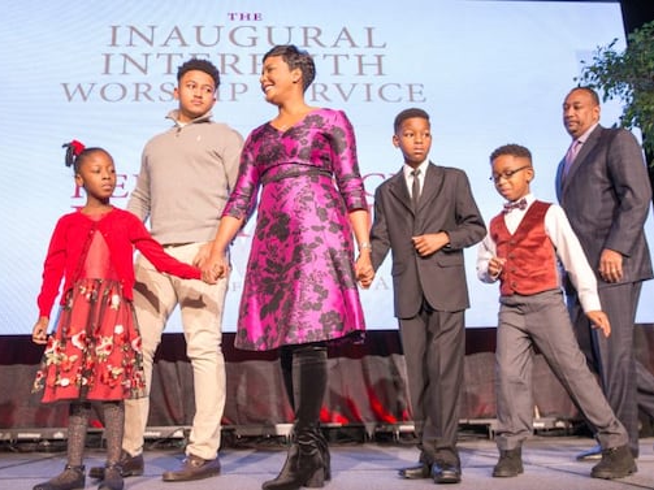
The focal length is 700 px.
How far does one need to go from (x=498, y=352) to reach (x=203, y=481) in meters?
1.03

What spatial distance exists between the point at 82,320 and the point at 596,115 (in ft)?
6.48

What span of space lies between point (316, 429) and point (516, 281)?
87 centimetres

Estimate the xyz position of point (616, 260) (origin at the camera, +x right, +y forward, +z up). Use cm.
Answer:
(98, 240, -5)

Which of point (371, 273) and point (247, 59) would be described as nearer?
point (371, 273)

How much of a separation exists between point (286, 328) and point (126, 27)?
2693 mm

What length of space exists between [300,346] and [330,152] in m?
0.54

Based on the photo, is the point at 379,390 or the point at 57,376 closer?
the point at 57,376

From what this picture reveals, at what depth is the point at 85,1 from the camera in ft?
12.9

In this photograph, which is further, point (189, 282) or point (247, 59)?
point (247, 59)

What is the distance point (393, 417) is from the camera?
3.86 metres

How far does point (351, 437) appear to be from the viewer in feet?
12.7

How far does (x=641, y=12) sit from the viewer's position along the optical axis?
4446mm

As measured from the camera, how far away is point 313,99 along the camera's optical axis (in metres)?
3.85

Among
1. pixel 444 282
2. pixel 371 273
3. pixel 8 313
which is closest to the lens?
pixel 371 273

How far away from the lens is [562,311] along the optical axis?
2.25m

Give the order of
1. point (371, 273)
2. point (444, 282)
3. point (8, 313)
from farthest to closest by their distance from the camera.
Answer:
point (8, 313), point (444, 282), point (371, 273)

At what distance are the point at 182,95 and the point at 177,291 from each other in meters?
0.71

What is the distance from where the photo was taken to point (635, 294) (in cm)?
248

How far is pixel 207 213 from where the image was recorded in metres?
2.46

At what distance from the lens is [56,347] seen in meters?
1.98

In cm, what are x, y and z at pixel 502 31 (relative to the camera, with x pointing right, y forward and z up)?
(104, 416, 126)

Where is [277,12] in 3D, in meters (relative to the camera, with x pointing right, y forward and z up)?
(-0.28, 4.02, 1.33)
